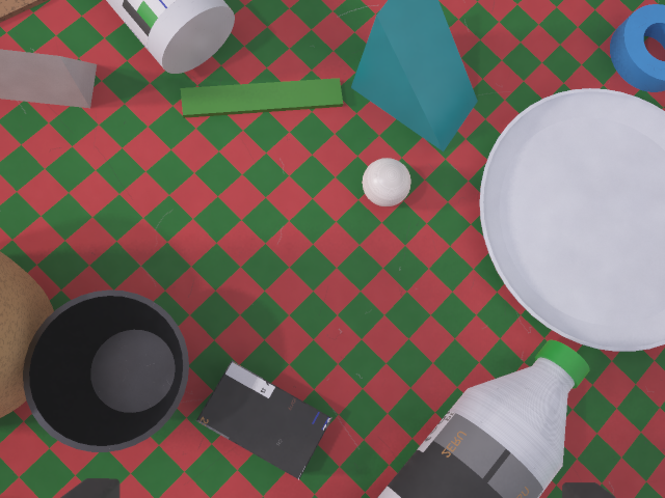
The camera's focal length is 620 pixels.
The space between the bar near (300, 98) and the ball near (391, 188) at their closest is 51 mm.
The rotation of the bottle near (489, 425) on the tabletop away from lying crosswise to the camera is 47 degrees.
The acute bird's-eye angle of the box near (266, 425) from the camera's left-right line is 29 degrees.
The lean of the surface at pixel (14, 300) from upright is 1 degree.
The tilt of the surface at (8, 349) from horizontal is 89 degrees.
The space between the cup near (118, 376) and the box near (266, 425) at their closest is 18 mm.
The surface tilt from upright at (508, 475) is 87 degrees.
